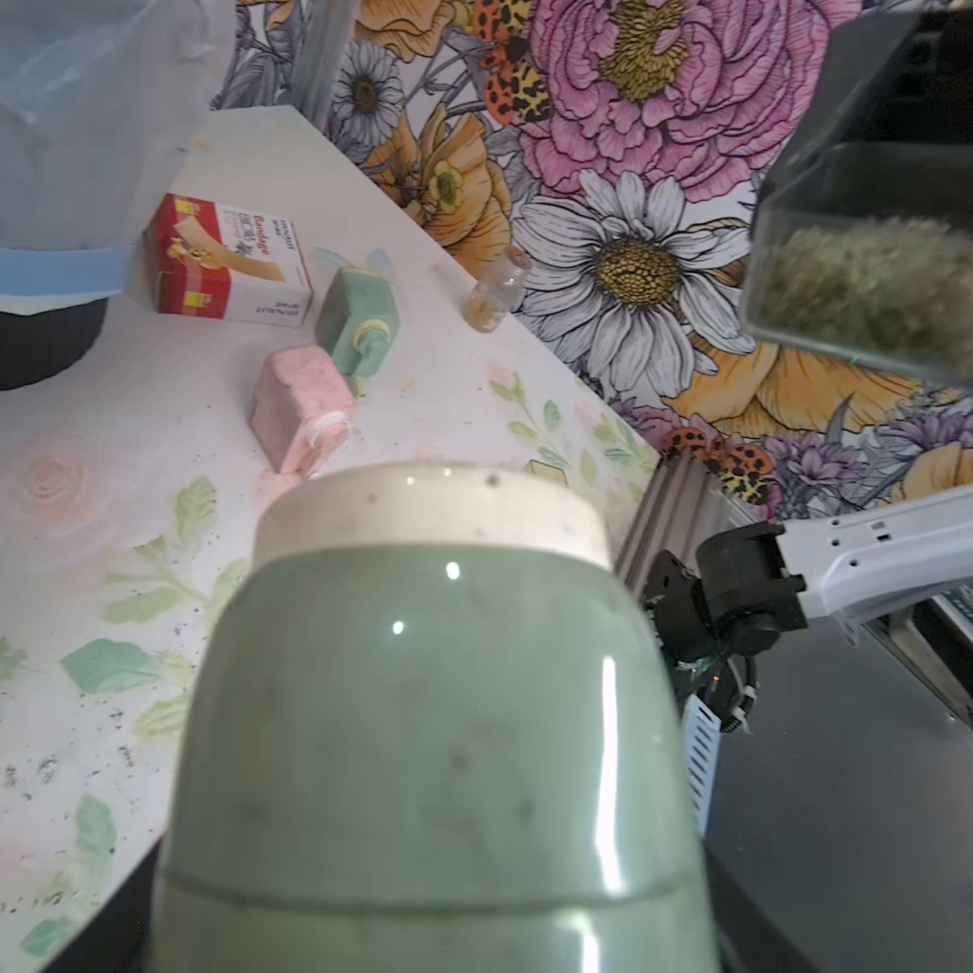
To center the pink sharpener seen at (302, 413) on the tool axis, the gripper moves 10cm to the left and 6cm down.
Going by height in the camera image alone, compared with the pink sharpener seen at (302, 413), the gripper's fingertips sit lower.
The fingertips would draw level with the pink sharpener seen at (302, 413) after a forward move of 32cm.
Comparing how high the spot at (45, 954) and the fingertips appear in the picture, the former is lower.
